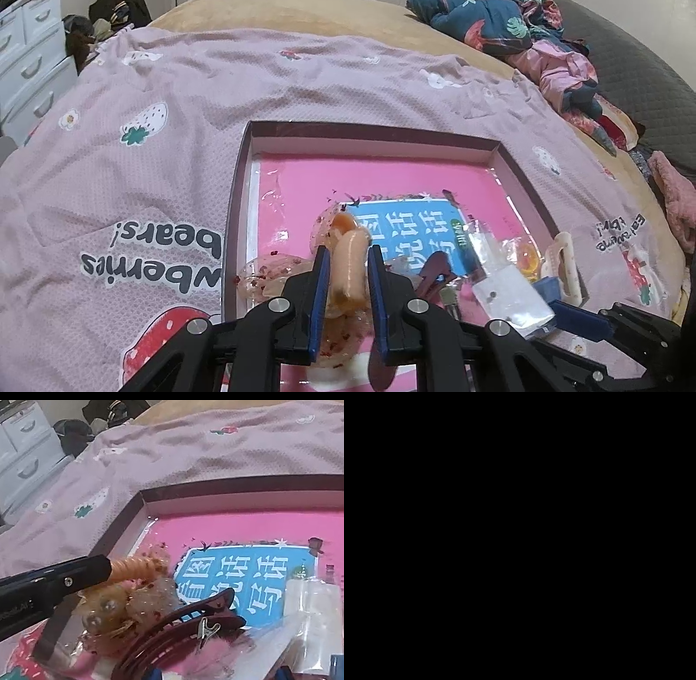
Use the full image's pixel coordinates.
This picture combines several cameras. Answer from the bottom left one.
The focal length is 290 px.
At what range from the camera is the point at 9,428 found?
1240mm

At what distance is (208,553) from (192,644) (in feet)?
0.312

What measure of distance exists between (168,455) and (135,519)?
0.198 m

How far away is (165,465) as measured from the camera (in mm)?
458

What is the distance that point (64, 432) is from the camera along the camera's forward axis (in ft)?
5.262

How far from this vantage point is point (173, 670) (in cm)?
19.1

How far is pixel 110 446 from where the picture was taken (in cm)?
71.9

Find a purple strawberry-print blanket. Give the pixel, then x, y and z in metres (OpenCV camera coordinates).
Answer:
[316,441], at (0.189, -0.146, 0.352)

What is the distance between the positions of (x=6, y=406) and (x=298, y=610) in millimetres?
1606

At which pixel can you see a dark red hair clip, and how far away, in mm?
(172, 634), 193 mm

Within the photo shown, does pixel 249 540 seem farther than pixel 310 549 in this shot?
Yes

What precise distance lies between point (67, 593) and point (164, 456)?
37.8cm

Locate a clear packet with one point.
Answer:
(248, 663)

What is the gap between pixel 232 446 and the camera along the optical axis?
420 mm

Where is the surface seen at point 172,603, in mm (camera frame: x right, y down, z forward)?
(0, 44, 200)

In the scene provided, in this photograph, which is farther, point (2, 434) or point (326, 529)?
point (2, 434)

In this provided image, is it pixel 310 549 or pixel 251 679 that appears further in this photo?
pixel 310 549

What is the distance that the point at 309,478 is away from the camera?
0.843 ft

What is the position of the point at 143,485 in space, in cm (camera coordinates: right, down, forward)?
(-4.3, -8.0, 42.1)

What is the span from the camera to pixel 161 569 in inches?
9.02
